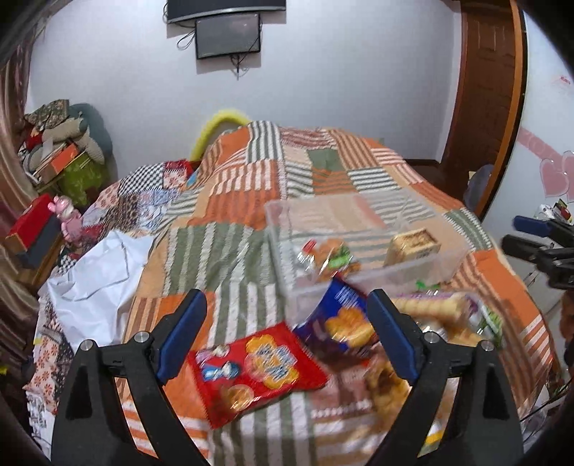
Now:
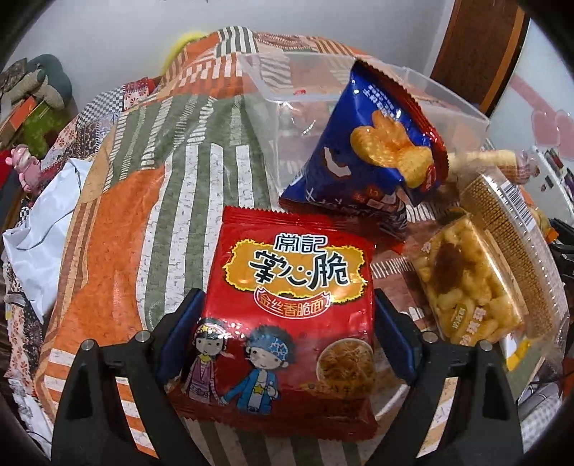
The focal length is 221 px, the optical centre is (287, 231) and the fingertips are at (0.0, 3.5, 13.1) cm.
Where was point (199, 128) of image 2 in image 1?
[239, 266]
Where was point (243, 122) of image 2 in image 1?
[270, 260]
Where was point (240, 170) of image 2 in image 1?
[268, 305]
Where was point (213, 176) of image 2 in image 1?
[250, 308]
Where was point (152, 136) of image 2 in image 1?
[201, 262]
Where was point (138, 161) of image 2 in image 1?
[192, 282]
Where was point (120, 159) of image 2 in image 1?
[175, 273]
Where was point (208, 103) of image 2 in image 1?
[243, 236]
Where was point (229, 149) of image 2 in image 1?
[260, 287]
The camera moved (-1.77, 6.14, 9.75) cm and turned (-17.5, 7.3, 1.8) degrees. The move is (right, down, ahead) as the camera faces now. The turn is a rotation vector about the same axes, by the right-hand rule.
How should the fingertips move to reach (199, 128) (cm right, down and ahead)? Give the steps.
Same point in image 1: (239, 266)
Lens distortion: too large to triangulate
Depth ≈ 18.7 cm
Right of the camera ≈ -8.6 cm
Down from the camera ≈ -10.1 cm
From the fingertips = (right, down, depth) - fingertips = (-8.6, -10.1, 18.7) - (0.0, 3.5, 13.1) = (-8.6, -13.6, 5.6) cm
Between the fingers? no
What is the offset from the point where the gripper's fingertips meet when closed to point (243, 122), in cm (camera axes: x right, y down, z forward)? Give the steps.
Same point in image 1: (270, 260)
Lens distortion: too large to triangulate
Depth ≈ 20.6 cm
Right of the camera ≈ -4.6 cm
Down from the camera ≈ -11.4 cm
From the fingertips = (right, down, depth) - fingertips = (-4.6, -11.4, 20.6) - (0.0, 3.5, 13.1) = (-4.6, -14.9, 7.5) cm
Between the fingers? no
